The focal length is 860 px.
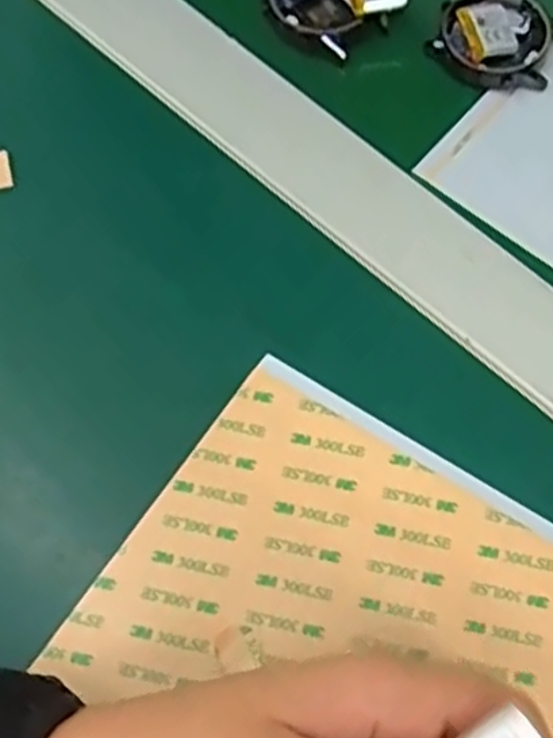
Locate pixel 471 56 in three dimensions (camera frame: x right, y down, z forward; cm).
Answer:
(8.2, -12.5, 37.8)

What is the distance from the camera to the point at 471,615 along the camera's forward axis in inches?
10.71

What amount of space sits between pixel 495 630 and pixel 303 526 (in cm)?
7.4

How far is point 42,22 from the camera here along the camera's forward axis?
1.361 feet

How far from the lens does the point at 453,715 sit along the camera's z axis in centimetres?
19.5

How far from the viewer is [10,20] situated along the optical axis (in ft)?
1.37

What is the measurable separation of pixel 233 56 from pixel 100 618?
0.23 metres

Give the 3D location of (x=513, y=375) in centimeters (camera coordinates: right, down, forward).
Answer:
(8.7, 0.3, 31.1)

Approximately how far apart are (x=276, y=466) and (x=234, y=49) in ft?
0.60

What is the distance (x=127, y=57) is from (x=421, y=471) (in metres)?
0.22

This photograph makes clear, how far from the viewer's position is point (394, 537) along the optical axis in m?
0.29

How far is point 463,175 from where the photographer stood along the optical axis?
1.188 ft

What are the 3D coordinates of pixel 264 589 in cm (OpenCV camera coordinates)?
(-0.4, 7.5, 28.3)

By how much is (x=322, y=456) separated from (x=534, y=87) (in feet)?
0.62

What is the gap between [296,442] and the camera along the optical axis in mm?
304

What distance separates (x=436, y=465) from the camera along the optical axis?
29.7 cm

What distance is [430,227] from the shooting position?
0.35 meters

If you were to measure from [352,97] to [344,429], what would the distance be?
17.6 cm
